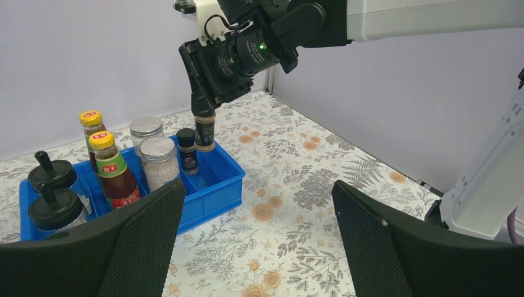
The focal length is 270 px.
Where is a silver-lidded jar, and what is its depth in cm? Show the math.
Position in the image: (146, 128)
Opposite edges: (131, 139), (163, 130)
Span in the image = √((163 - 131)² + (139 - 130)²) = 33 px
Actual span ≈ 5.8 cm
Distance = focal length · actual span / span in the image = 270 · 5.8 / 33 = 47.5 cm
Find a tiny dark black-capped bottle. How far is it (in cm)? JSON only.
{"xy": [186, 133], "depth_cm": 56.4}
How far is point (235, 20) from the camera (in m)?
0.310
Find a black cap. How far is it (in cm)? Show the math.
Position in the image: (55, 210)
Opposite edges: (32, 202), (78, 216)
Span in the image = √((78 - 32)² + (216 - 202)²) = 48 px
Actual span ≈ 6.7 cm
Distance = focal length · actual span / span in the image = 270 · 6.7 / 48 = 37.7 cm
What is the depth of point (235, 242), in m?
0.489
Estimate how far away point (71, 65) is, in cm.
62.7
